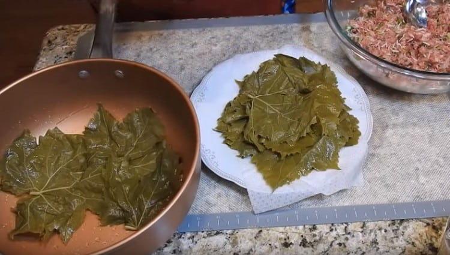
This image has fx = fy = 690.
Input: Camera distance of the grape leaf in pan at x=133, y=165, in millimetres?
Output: 920 millimetres
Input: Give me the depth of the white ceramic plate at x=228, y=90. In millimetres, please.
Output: 1032 millimetres
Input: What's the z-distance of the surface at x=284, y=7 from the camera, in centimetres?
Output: 131.5 centimetres
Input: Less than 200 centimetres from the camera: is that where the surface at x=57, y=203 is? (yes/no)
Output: yes
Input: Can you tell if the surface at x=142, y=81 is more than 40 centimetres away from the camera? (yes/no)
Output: yes
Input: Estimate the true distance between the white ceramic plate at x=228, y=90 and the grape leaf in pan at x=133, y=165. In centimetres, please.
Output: 20.1 centimetres
